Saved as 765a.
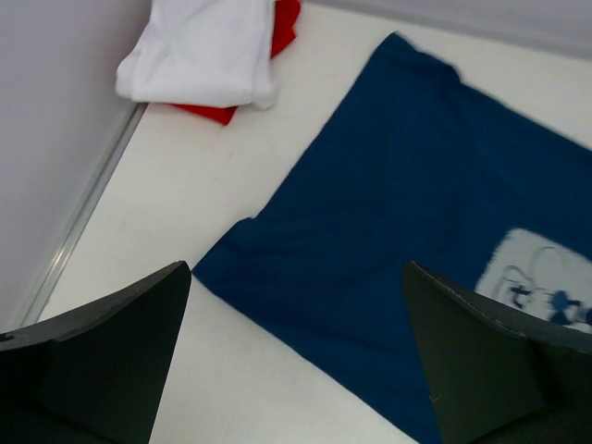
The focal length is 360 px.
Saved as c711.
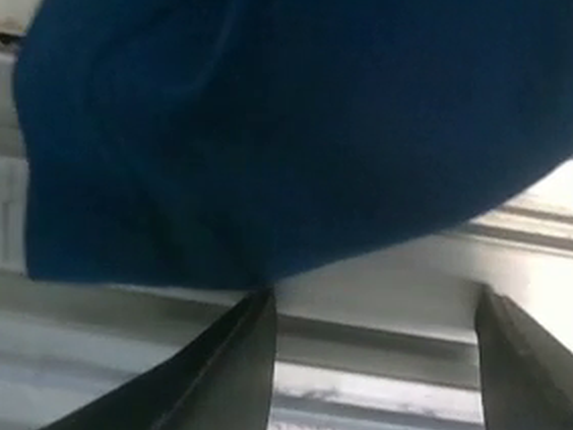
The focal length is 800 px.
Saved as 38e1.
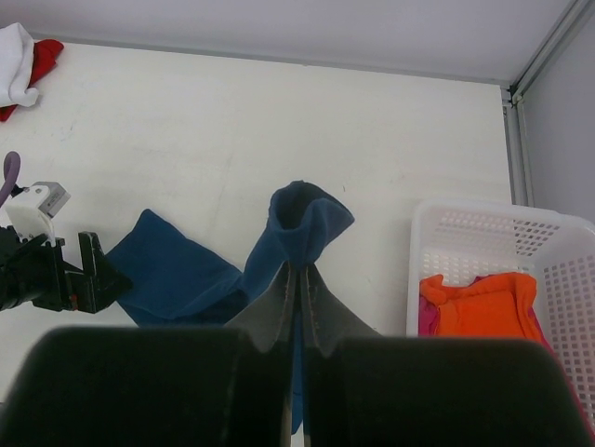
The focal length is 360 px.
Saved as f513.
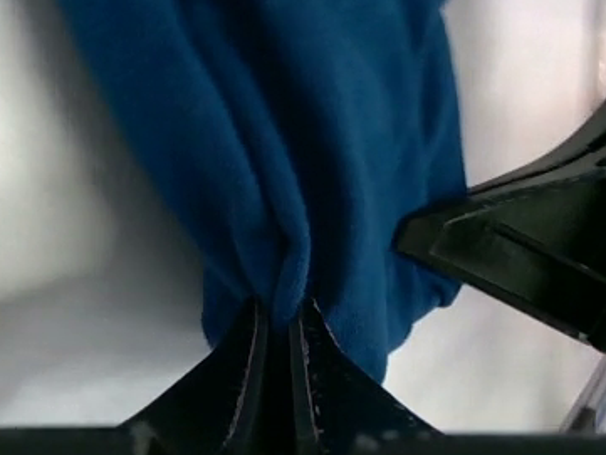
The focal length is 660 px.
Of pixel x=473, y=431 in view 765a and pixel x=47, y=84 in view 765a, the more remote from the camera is pixel x=47, y=84 in view 765a.
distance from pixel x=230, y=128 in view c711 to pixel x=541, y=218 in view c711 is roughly 2.3 in
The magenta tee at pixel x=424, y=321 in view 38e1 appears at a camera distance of 17.7 in.
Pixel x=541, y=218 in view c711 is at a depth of 5.6 in.
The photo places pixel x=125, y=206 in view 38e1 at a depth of 25.0 in.
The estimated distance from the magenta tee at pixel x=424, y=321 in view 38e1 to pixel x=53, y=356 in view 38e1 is 18.3 in.
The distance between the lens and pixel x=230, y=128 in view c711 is 5.3 in.
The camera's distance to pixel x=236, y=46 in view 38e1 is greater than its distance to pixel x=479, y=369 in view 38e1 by 30.0 in.
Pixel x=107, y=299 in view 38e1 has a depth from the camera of 18.2 in.
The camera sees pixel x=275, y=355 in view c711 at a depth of 5.9 in.
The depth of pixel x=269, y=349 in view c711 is 5.5 in.
